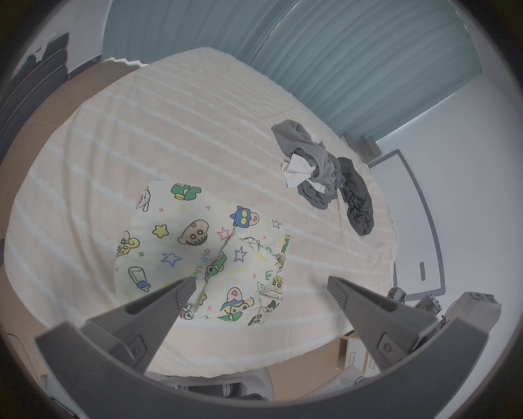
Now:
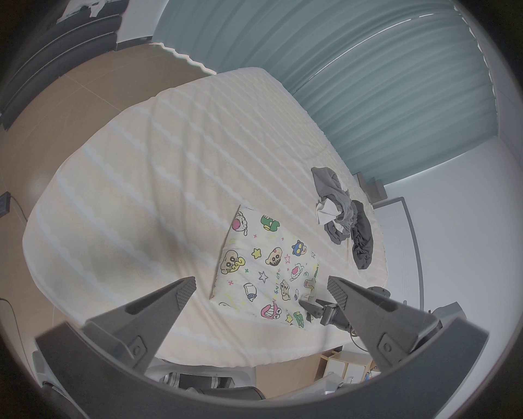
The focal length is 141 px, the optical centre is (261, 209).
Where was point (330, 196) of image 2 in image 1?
[298, 151]
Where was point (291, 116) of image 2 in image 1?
[242, 81]
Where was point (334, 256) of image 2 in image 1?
[320, 224]
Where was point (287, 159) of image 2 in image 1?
[230, 120]
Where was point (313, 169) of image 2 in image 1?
[273, 127]
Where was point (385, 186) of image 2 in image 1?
[377, 142]
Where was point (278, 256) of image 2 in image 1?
[201, 232]
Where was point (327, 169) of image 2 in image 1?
[288, 121]
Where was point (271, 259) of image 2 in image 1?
[188, 237]
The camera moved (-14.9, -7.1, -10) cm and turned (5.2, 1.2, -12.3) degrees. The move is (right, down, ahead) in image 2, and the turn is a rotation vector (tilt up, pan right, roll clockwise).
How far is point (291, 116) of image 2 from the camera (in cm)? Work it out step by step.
In image 1: (242, 81)
Lens distortion: too large to triangulate
Depth by eye ~ 73.0 cm
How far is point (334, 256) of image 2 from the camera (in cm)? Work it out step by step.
In image 1: (320, 224)
Lens distortion: too large to triangulate
Depth by eye ~ 56.4 cm
